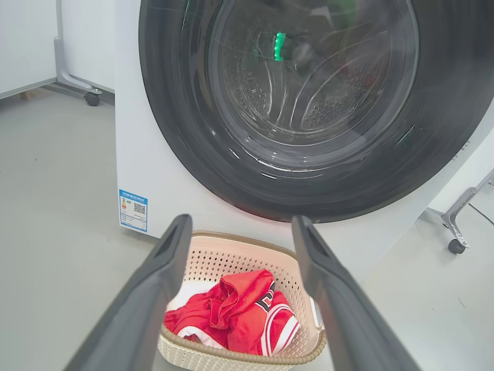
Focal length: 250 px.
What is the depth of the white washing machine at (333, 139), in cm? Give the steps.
Actual span ≈ 60.3 cm
Endpoints: (117, 139), (481, 139)
Apparent span = 481 - 117 = 364 px
Distance = focal length × actual span / apparent span = 250 × 60.3 / 364 = 41.4 cm
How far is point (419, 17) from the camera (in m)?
0.292
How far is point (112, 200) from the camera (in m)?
0.690
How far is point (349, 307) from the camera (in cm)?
6.3
